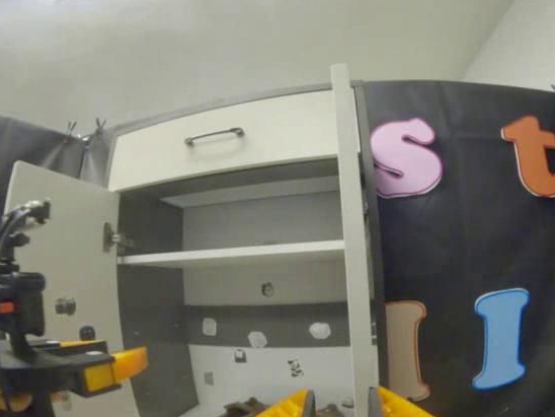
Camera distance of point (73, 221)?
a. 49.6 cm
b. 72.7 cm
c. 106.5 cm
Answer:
a. 49.6 cm
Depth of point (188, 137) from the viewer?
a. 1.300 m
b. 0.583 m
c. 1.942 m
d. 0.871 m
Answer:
b. 0.583 m
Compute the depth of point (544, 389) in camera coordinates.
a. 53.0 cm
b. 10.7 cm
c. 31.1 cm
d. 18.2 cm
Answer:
a. 53.0 cm
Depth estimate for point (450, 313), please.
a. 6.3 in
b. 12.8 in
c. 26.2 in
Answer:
c. 26.2 in
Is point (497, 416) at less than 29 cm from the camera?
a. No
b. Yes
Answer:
a. No
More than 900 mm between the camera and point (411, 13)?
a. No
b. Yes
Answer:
b. Yes
